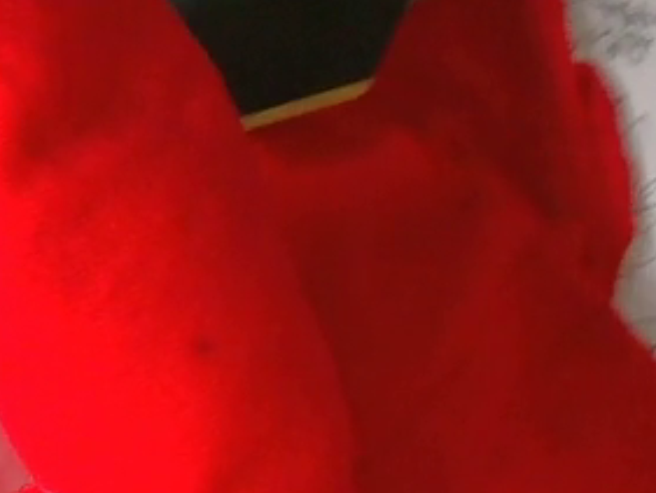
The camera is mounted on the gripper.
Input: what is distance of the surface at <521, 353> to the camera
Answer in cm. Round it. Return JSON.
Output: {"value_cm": 23}
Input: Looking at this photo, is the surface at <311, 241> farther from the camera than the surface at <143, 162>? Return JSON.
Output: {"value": true}
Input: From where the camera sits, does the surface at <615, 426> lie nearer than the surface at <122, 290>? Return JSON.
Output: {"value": false}
